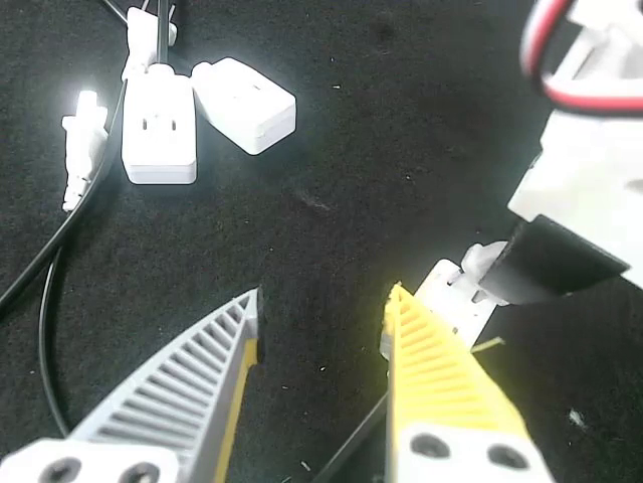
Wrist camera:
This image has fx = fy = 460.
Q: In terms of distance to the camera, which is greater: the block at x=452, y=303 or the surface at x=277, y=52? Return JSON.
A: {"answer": "surface at x=277, y=52"}
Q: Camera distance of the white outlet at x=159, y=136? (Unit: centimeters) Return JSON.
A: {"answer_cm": 20.6}
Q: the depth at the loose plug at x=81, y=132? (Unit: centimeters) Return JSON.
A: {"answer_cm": 20.2}
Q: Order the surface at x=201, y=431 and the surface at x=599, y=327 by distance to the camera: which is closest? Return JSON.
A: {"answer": "surface at x=201, y=431"}
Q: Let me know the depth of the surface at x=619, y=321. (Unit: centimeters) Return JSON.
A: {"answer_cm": 22.0}
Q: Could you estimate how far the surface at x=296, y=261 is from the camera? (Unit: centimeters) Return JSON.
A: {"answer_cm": 20.9}
